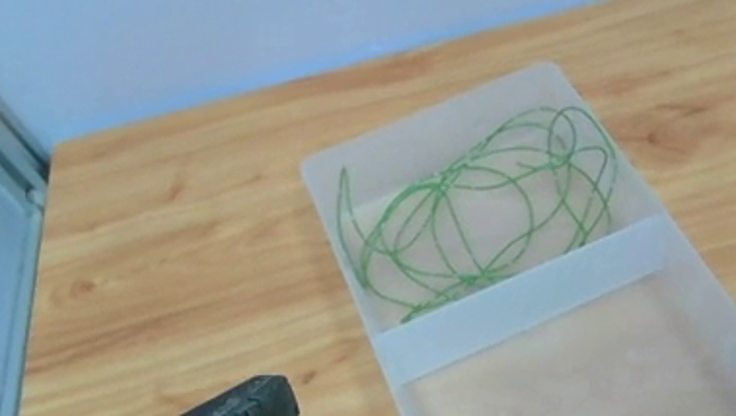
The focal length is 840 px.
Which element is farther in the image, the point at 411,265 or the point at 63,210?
the point at 63,210

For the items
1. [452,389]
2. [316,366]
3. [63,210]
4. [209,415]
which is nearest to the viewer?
[209,415]

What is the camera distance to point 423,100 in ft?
2.059

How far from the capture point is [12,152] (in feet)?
2.276

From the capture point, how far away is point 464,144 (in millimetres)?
562

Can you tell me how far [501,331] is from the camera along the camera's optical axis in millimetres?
466

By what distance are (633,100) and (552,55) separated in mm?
79

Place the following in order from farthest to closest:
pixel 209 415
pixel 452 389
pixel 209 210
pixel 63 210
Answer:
pixel 63 210, pixel 209 210, pixel 452 389, pixel 209 415

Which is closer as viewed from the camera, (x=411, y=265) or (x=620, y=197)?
(x=620, y=197)

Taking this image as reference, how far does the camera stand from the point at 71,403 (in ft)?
1.765

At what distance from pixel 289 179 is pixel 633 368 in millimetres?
282

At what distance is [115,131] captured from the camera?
0.696 m

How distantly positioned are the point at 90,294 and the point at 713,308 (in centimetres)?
40.0

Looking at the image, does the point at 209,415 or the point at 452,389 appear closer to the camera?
the point at 209,415

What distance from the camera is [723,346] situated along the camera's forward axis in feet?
1.363

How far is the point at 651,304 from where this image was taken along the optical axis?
46.1cm

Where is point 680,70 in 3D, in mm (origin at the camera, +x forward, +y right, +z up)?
(577, 220, 98)

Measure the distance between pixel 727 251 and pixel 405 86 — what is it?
27.3cm

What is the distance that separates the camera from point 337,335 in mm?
513

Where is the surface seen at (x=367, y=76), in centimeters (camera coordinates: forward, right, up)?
(66.1, 0.3, 9.8)

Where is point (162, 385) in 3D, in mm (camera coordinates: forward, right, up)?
(526, -120, -107)

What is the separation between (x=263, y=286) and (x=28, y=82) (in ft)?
0.821

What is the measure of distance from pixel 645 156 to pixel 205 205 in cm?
30.3
